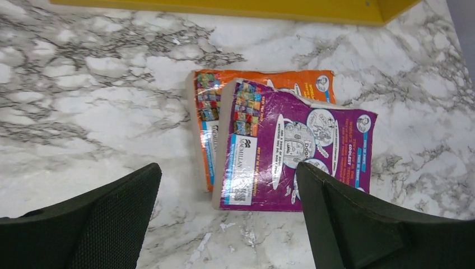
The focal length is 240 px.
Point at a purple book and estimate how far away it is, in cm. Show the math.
Location: (284, 129)
Endpoints: (289, 210), (300, 96)
Apparent size = √((300 - 289)² + (210 - 96)²) = 115 px
True size ≈ 12.4 cm
Depth = focal length × true size / apparent size = 240 × 12.4 / 115 = 25.9 cm
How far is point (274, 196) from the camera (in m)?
0.250
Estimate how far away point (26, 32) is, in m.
0.234
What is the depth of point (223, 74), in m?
0.272
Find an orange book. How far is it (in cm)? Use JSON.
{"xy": [309, 83], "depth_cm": 32.2}
